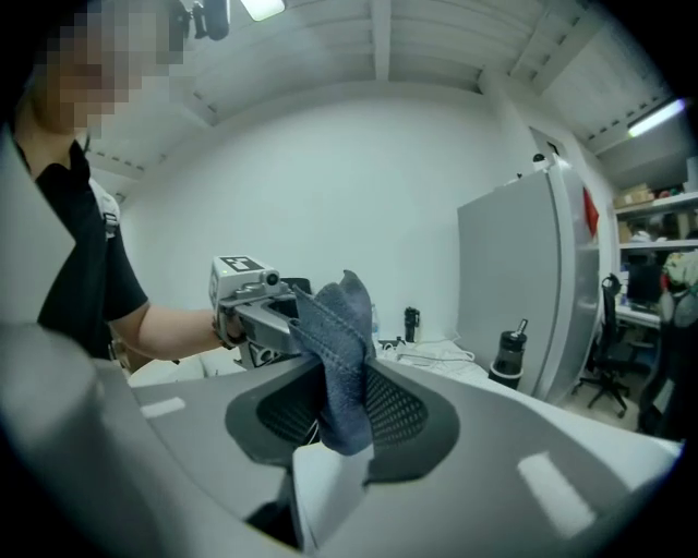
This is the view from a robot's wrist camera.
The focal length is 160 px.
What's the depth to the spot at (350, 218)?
92.0 cm.
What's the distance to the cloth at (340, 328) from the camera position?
9.4 cm.
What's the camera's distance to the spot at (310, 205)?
94.5 cm.
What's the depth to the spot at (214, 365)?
112.7 cm.
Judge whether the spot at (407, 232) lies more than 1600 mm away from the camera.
No.
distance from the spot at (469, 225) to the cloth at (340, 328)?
86.5 cm.
